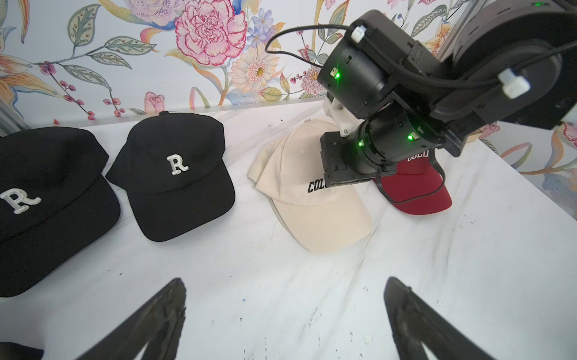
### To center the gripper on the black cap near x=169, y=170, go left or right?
Left

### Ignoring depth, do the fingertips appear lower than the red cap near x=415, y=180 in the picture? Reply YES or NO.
YES

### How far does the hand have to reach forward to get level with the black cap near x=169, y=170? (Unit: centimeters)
24.3 cm

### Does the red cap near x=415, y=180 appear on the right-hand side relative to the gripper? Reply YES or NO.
YES

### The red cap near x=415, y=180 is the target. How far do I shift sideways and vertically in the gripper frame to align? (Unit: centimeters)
Right 26.9 cm; down 11.0 cm

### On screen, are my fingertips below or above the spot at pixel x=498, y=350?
Above

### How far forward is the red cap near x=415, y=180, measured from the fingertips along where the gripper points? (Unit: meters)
0.306 m

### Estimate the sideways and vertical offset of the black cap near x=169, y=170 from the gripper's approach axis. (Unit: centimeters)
Left 19.5 cm; down 5.8 cm

